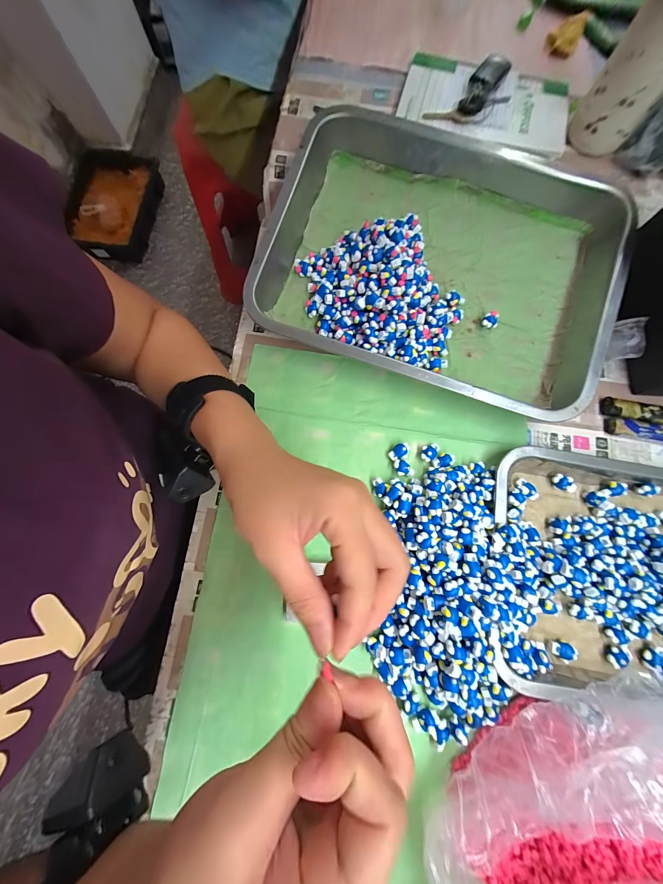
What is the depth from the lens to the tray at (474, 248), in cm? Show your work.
Edges: (274, 205), (617, 319)
True size across the view ≈ 38.9 cm
Apparent size = sqrt((617 - 274)^2 + (319 - 205)^2) = 361 px
Focal length ≈ 280 px
Depth = focal length * true size / apparent size = 280 * 38.9 / 361 = 30.2 cm
